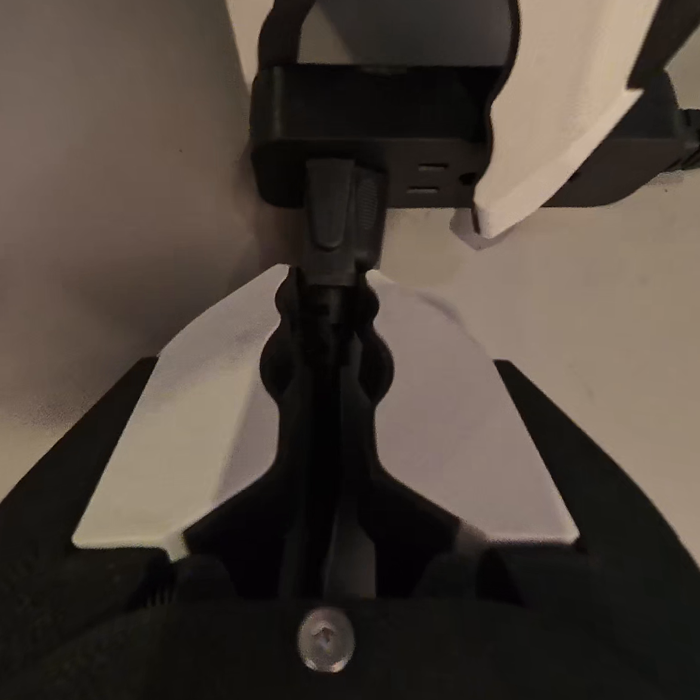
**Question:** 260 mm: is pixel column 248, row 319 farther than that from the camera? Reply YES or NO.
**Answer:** NO

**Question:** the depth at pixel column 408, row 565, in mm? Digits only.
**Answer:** 139

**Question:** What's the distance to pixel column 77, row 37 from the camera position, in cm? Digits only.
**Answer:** 15.6

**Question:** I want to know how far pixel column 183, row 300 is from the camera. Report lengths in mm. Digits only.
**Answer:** 145

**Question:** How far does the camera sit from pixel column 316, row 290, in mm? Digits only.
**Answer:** 124

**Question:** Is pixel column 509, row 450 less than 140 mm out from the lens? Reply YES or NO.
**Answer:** YES

